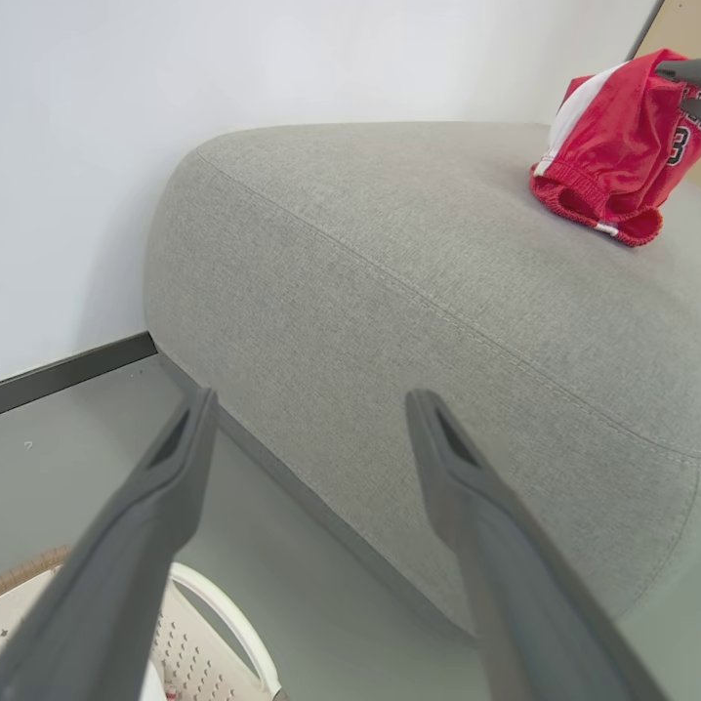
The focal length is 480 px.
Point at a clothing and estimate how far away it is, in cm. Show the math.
Pixel: (627, 143)
Edge pixels: (592, 227), (670, 51)
Span in pixels = √((670 - 592)² + (227 - 51)²) = 193 px
Real span ≈ 15.6 cm
Distance = focal length × real span / span in pixels = 480 × 15.6 / 193 = 38.8 cm
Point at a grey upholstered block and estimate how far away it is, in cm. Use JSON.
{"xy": [366, 268], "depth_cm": 34.7}
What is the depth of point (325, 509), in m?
0.427
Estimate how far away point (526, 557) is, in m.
0.066
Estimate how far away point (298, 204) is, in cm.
38.2
